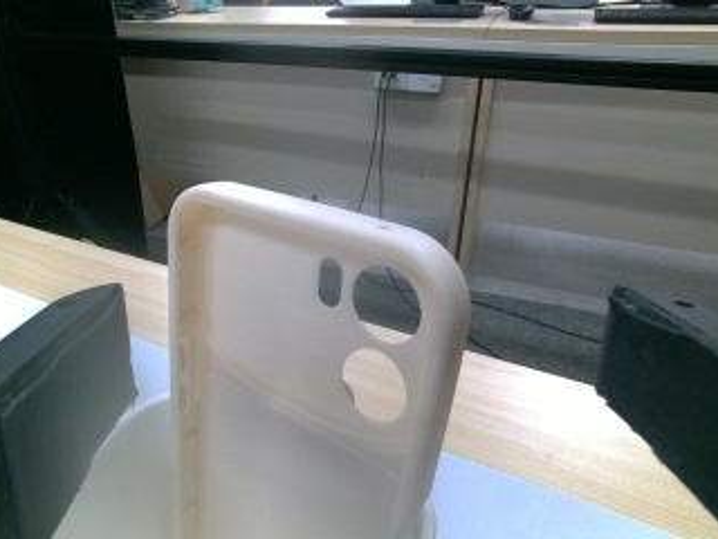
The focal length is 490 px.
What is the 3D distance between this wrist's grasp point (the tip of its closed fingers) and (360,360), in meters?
0.22

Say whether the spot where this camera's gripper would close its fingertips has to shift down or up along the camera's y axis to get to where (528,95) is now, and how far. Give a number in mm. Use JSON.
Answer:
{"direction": "up", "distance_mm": 418}

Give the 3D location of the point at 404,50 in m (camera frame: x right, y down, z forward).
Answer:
(0.080, -0.389, 0.871)

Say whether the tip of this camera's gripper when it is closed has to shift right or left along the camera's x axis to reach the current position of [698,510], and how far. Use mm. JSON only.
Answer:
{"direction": "right", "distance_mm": 162}

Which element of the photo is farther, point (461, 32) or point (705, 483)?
point (461, 32)

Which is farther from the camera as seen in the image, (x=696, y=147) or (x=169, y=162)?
(x=169, y=162)

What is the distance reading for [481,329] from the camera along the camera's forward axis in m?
1.44

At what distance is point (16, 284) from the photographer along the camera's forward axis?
40.5 centimetres

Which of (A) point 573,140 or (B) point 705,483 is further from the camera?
(A) point 573,140

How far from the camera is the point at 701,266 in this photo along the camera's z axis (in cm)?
132.8

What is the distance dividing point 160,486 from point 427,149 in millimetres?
1253

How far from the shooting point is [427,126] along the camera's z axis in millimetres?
1293

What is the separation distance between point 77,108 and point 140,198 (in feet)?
0.92

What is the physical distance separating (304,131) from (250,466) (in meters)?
1.36

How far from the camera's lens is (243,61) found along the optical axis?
38.54 inches

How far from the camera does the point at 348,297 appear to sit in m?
0.12

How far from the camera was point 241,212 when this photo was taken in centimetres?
11.9

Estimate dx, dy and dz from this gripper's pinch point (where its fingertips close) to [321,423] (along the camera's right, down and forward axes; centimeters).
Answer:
(-0.9, 3.4, 1.6)

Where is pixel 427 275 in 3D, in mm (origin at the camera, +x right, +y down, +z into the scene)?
(13, 1, 97)

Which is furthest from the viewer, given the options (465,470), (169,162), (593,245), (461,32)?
(169,162)

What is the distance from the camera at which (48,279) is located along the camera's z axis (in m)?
0.41

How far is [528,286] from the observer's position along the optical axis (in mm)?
1523

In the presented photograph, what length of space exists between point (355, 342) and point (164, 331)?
0.902 ft

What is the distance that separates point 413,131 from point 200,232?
125.0 cm

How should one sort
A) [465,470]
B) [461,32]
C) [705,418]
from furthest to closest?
[461,32]
[465,470]
[705,418]

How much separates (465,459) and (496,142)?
113.7 centimetres

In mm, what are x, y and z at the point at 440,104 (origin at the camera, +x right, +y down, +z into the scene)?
(204, -417, 1251)
